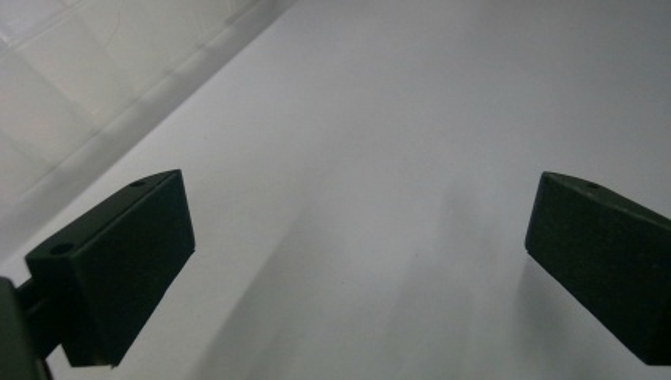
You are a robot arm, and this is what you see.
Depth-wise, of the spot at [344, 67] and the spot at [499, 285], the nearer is the spot at [499, 285].
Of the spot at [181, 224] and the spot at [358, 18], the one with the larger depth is the spot at [358, 18].
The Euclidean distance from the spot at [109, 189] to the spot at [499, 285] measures 16 cm.
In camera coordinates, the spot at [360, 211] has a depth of 13 cm.
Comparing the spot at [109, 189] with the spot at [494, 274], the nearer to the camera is the spot at [494, 274].
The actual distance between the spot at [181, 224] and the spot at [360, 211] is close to 7 cm.
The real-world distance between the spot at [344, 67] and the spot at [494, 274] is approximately 12 cm.
